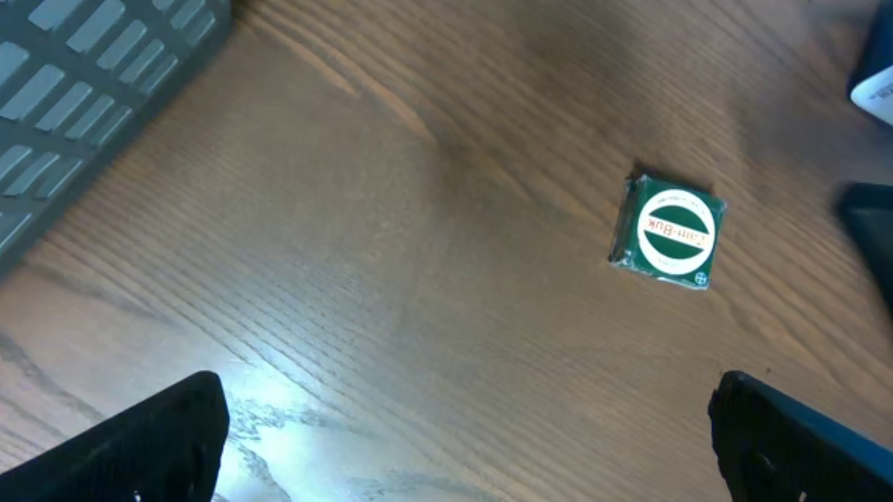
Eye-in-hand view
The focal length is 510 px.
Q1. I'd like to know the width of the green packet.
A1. ~0.07 m

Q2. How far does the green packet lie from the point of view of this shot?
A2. ~0.33 m

